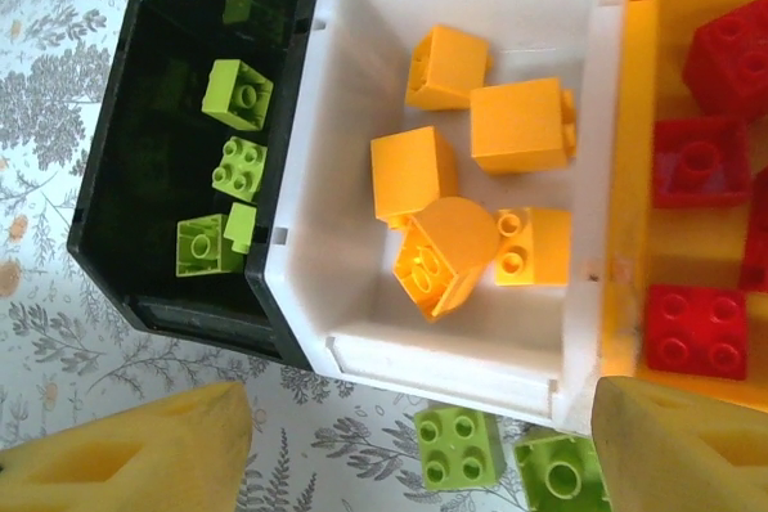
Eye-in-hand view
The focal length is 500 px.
<question>If each half of the frame held a separate inventory, which half's inventory, right or left, would contain the black container seen at (129, 207)?</question>
<answer>left</answer>
<question>Should someone behind the camera, looking the same way, grab the orange-yellow container seen at (643, 135) with their right or left hand if they want to reach across their body?</question>
<answer>left</answer>
